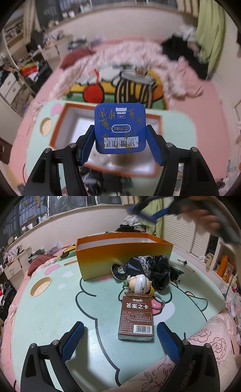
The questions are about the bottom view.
What's the depth to the black bag at (152, 271)? (in inches) Digits only.
5.4

width check, the brown card box at (136, 318) vs 0.9 in: is it wider
Reply YES or NO.
YES

Check which of the small figurine keychain at (140, 284) and the orange box at (120, 256) is farther from the camera.
orange box

distance camera the brown card box at (136, 318)
(in inches) Digits only.
4.1

